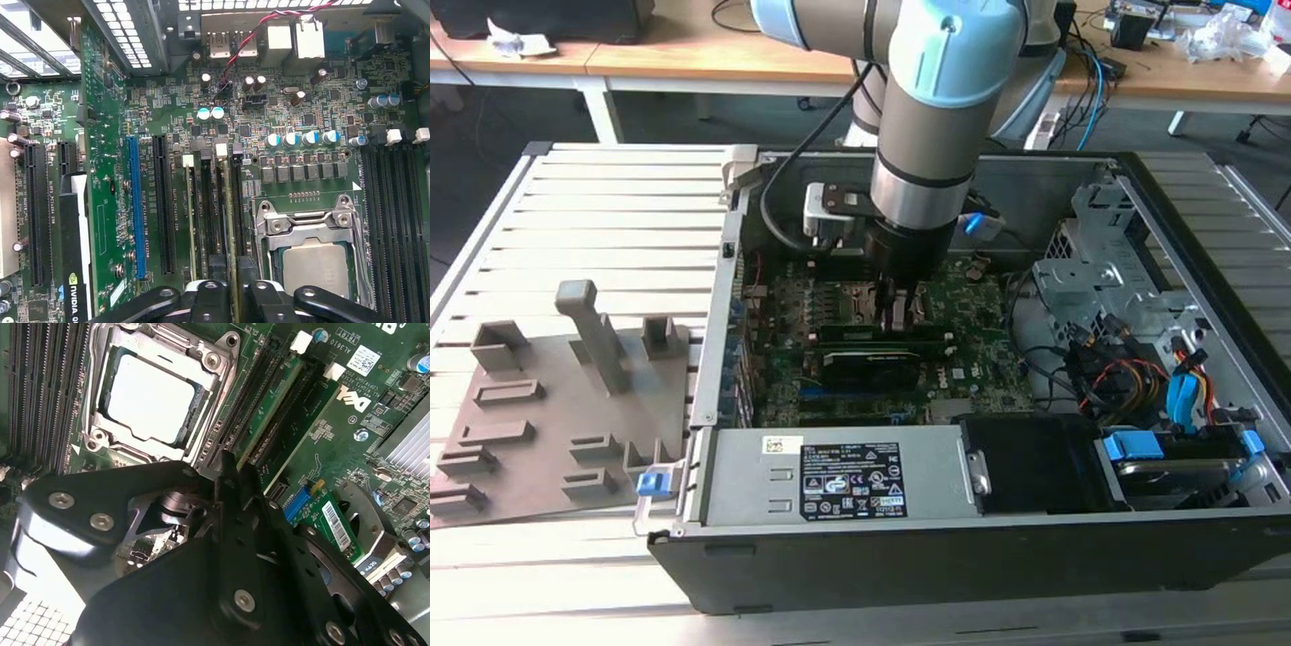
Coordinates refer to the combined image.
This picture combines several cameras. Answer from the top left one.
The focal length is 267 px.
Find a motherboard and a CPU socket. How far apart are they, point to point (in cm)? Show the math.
Motherboard: at (282, 115), depth ~ 18.6 cm
CPU socket: at (312, 256), depth ~ 17.6 cm
Difference in the image plane ~ 9.7 cm
Depth difference = 18.6 - 17.6 = 1.0 cm
Total distance = sqrt(difference in the image plane**2 + depth difference**2) = sqrt(9.7**2 + 1.0**2) = 9.8 cm
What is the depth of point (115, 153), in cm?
14.1
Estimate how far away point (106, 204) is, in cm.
12.3
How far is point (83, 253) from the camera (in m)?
0.108
